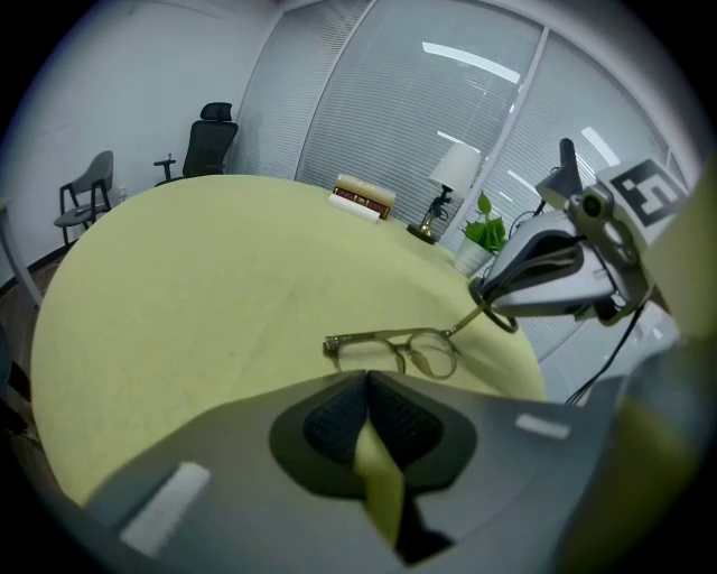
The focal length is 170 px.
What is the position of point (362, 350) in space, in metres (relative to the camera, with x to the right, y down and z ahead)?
(0.000, 0.055, 0.136)

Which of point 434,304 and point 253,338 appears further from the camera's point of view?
point 434,304

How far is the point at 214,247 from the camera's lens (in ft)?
0.52

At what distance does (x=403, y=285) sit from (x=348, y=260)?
0.09 meters

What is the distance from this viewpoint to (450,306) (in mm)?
266

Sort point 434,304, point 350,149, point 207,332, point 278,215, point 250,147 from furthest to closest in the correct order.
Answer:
point 250,147 → point 350,149 → point 278,215 → point 434,304 → point 207,332

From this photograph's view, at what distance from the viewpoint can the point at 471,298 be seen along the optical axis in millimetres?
338

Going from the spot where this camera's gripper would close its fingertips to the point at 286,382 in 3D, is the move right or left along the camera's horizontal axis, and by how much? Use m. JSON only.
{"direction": "left", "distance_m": 0.056}

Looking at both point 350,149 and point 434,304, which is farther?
point 350,149

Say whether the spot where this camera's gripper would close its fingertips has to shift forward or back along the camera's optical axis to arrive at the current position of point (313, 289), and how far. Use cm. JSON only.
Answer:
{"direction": "forward", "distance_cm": 6.1}

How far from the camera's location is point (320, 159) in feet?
3.06

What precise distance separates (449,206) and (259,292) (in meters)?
0.91

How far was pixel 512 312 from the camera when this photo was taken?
10.2 centimetres

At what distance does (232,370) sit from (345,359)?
0.264ft

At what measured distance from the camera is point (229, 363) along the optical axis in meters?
0.09

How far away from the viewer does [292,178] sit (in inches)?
42.15

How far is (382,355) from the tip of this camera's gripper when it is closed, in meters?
0.03

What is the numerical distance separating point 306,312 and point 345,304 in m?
0.04

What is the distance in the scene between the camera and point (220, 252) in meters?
0.15

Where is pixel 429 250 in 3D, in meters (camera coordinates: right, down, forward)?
(0.219, -0.113, 0.520)

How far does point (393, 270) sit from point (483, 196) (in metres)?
0.40

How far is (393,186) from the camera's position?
83.6cm

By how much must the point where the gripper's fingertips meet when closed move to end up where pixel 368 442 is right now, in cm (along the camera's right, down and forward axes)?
(-0.3, 6.6, -0.9)

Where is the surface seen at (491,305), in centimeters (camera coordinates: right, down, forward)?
(10.2, 1.6, 11.4)

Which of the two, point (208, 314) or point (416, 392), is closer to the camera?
point (416, 392)

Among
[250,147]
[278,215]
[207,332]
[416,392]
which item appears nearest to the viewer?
[416,392]

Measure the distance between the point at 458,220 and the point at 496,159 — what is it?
369 millimetres
